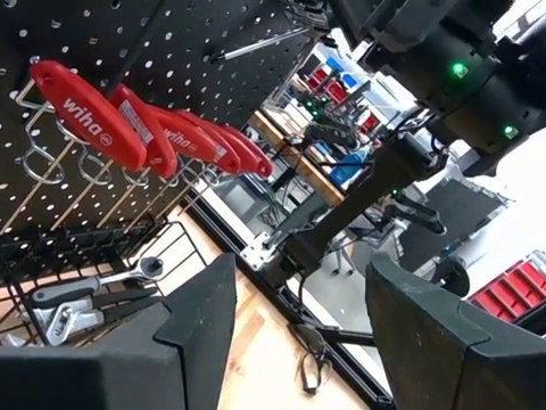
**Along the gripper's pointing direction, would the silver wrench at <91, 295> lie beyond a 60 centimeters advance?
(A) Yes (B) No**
B

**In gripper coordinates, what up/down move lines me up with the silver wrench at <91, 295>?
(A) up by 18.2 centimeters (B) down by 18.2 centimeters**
B

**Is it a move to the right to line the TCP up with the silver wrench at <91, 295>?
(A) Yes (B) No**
B

